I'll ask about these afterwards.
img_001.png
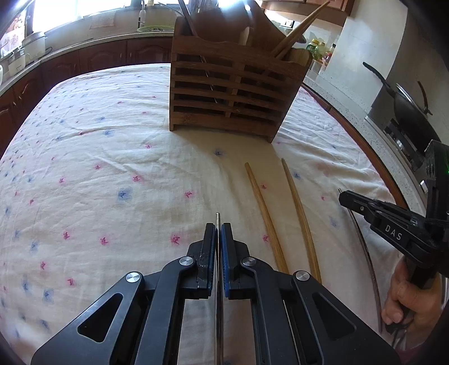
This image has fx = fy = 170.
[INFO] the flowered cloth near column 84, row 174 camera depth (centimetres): 13.7
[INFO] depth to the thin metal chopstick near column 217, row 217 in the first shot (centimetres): 13.9
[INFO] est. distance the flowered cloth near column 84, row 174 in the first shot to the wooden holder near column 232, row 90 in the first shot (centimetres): 17.9
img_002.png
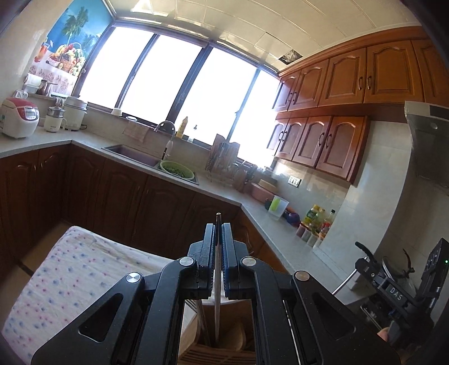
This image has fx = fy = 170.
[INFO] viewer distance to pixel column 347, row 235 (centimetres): 68.4
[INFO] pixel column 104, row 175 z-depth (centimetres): 106.5
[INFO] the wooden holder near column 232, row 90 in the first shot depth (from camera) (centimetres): 16.7
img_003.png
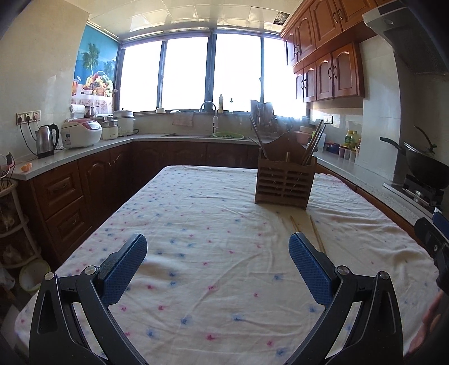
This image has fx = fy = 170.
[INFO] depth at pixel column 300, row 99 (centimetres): 159.0
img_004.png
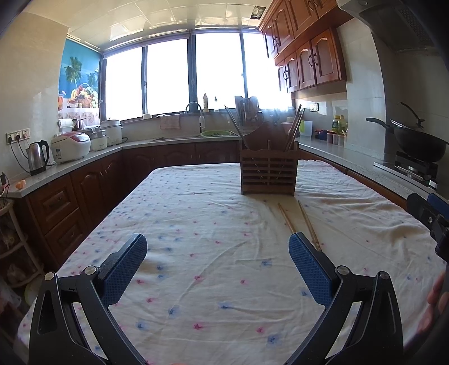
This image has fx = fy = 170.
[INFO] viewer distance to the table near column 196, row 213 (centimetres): 35.5
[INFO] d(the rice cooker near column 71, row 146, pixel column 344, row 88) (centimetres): 203.5
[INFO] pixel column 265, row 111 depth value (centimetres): 172.2
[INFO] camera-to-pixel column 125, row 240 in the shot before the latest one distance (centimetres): 26.3
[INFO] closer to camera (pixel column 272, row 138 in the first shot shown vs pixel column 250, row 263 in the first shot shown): pixel column 250, row 263 in the first shot shown
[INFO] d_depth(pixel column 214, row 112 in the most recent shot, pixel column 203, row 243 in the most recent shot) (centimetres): 159.5
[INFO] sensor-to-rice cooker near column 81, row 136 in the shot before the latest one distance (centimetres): 90.7
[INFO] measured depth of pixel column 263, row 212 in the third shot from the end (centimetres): 132.3
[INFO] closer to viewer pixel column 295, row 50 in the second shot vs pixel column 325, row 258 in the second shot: pixel column 325, row 258 in the second shot
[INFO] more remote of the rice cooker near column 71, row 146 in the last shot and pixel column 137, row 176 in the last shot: pixel column 137, row 176 in the last shot
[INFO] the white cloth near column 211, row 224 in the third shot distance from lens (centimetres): 33.4
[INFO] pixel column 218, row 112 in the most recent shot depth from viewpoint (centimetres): 186.1
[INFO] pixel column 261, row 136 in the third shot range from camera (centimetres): 177.1
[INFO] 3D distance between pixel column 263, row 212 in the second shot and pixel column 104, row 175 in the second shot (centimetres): 124.5
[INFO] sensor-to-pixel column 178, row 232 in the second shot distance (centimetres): 128.9
